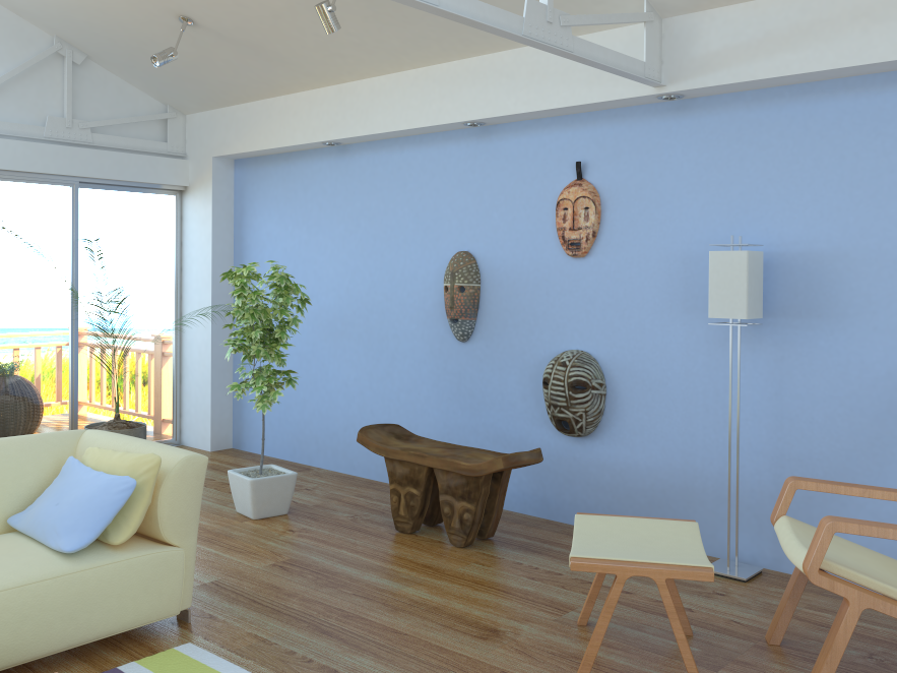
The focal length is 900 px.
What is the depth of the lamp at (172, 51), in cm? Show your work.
Edge pixels: (190, 18), (156, 67)
Physical size ≈ 36.4 cm
Size in pixels = √((190 − 156)² + (67 − 18)²) = 60 px
Depth = focal length × physical size ÷ size in pixels = 900 × 36.4 ÷ 60 = 546.0 cm
